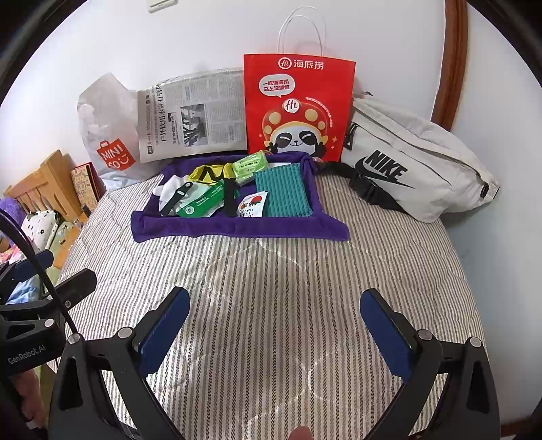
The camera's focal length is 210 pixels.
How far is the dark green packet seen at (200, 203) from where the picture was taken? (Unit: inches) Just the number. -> 15.0
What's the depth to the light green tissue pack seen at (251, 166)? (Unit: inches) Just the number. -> 16.5
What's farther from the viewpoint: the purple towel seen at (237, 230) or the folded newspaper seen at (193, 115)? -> folded newspaper
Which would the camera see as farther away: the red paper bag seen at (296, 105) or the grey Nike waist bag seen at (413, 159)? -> red paper bag
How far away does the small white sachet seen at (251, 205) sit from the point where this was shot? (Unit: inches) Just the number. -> 14.5
